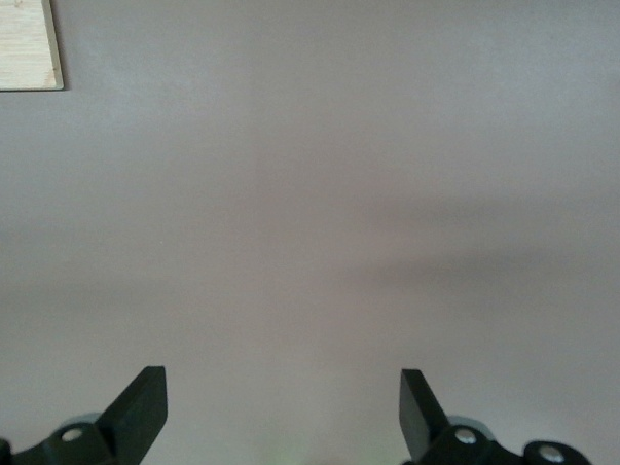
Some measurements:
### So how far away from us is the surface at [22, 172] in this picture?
approx. 20.7 inches

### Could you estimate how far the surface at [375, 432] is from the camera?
approx. 25.4 inches

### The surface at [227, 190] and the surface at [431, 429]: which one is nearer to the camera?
the surface at [431, 429]

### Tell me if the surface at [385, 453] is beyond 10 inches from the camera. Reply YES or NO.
YES

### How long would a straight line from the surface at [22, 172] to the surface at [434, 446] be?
approx. 23.9 inches

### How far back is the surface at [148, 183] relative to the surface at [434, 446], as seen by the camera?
approx. 16.9 inches

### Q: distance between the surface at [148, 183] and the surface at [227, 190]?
approx. 4.2 inches

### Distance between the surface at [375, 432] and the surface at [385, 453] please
approx. 1.8 inches

